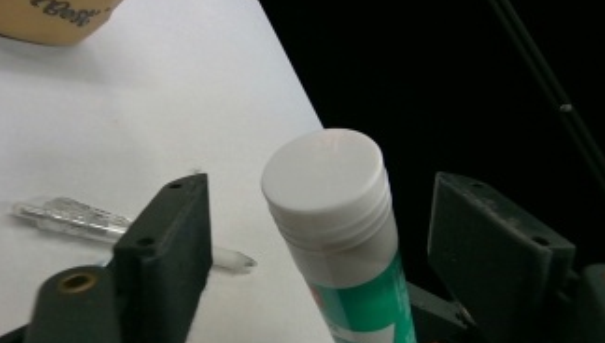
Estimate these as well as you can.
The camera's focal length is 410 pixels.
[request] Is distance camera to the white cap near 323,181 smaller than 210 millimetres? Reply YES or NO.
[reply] YES
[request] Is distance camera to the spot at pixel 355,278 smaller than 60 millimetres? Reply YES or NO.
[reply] NO
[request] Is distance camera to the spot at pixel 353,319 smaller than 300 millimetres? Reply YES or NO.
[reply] YES
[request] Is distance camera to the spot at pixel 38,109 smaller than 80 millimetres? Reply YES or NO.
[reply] NO
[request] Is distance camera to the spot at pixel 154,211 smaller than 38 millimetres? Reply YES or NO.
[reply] NO
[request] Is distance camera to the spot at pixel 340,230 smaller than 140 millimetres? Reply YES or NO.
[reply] YES
